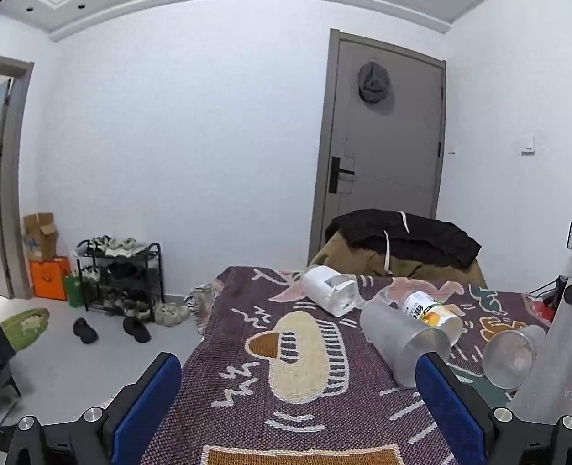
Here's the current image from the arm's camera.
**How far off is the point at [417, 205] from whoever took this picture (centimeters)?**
182.7 centimeters.

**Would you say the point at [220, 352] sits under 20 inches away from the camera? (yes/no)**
Yes.

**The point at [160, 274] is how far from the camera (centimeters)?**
183.2 centimeters.

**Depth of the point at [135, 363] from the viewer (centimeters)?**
125.1 centimeters.

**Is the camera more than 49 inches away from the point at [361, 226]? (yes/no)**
No.

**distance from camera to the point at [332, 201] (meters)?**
1.813 meters.

